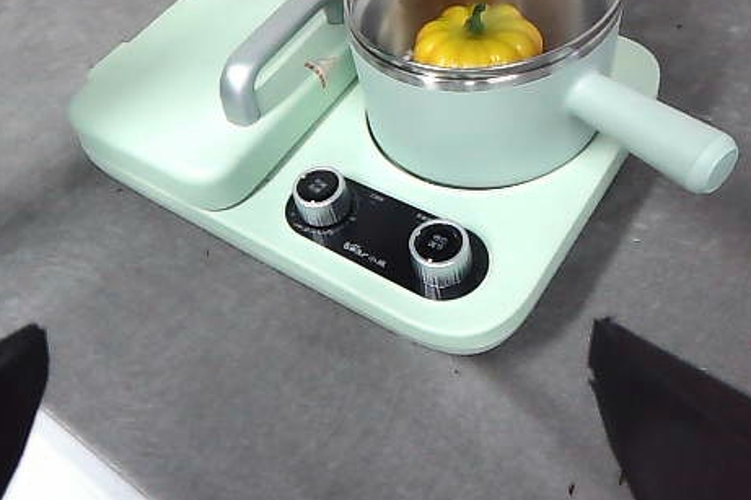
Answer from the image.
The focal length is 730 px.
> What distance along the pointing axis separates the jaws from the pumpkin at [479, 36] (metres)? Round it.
Approx. 0.35 metres.
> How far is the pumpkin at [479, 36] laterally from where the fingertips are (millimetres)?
Right: 100 millimetres.
